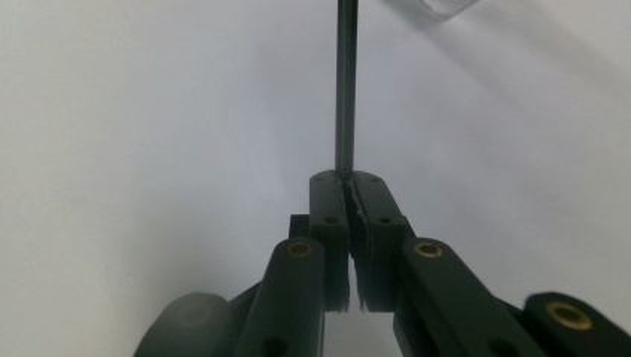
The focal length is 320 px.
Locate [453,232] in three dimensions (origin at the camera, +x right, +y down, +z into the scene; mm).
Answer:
(65, 26, 152)

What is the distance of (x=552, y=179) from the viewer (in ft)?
0.51

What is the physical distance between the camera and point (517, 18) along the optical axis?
186 millimetres

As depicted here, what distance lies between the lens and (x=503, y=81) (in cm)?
17.4

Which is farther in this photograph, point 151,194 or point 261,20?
point 261,20

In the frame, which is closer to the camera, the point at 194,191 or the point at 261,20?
the point at 194,191

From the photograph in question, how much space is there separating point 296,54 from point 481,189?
12.3 cm

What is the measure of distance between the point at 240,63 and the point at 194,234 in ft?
0.33

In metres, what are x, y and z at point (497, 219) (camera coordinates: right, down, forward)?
(0.087, 0.020, 0.152)

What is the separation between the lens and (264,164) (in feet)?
0.55

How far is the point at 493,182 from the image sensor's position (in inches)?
6.22

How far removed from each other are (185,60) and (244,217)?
0.337 ft

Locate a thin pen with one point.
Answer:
(346,82)

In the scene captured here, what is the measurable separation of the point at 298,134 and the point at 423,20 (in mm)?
102

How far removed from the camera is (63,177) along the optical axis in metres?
0.17

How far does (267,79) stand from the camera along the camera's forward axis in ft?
0.60

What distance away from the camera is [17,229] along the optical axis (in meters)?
0.16

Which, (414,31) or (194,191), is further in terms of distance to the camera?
(414,31)
